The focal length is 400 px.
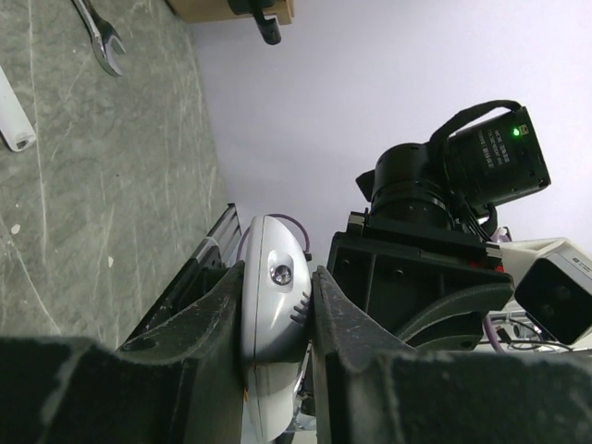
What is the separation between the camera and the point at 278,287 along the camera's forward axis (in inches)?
4.25

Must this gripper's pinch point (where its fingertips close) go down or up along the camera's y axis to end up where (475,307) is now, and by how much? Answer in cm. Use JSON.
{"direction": "down", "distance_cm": 2.8}

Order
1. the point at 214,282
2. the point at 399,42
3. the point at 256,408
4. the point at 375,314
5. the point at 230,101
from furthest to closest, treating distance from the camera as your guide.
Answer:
the point at 230,101
the point at 399,42
the point at 214,282
the point at 375,314
the point at 256,408

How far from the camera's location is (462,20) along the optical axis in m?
0.679

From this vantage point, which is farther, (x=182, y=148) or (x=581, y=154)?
(x=581, y=154)

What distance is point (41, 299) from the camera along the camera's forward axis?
26.8cm

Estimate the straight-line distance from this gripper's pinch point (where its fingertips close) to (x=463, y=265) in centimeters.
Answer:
12.0

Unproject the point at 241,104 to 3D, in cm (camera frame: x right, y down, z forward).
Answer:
(-10.0, -21.9, 74.2)

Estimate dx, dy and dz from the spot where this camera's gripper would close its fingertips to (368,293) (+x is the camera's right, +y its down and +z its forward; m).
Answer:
(0.042, 0.019, 0.060)

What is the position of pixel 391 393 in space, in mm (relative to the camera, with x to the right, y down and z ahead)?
(9, 16, 38)

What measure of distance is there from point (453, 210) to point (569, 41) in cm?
63.5

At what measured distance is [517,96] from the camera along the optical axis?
2.393 ft

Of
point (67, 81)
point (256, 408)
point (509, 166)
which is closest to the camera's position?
point (256, 408)

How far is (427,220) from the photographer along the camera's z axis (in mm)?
250

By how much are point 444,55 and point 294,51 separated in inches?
10.41

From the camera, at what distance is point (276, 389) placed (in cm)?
11.1

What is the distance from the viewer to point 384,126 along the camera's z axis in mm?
742

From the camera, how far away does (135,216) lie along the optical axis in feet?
1.349

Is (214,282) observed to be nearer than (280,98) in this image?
Yes

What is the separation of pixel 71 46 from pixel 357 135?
51.4 centimetres

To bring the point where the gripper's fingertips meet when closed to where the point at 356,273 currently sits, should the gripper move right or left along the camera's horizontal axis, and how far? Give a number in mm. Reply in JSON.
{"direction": "right", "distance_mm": 37}

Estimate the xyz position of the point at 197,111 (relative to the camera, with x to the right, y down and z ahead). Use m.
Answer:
(-0.162, -0.182, 0.661)

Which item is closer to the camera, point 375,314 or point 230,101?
point 375,314

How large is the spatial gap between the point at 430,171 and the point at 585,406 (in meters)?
0.270

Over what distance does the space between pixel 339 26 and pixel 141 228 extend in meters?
0.501

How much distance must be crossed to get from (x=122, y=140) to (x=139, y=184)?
49 millimetres

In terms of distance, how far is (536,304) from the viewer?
23.3 cm
